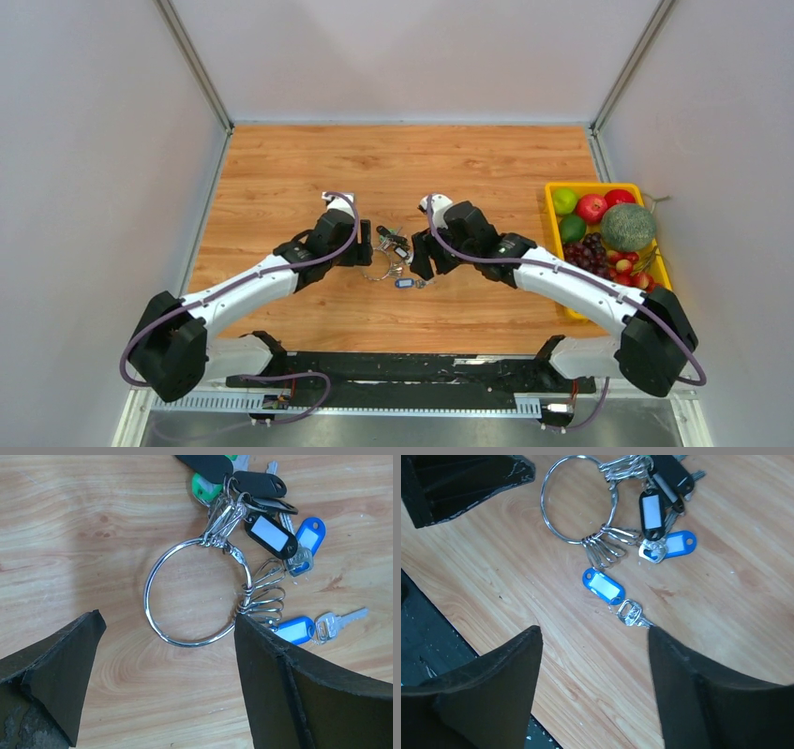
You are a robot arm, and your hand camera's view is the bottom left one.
| TCP lateral offset to the blue-tagged key @ x=294, y=629 (inches) | right: 4.1 |
| the blue-tagged key @ x=294, y=629 along-axis offset from the gripper tips (inches) | 1.8 |
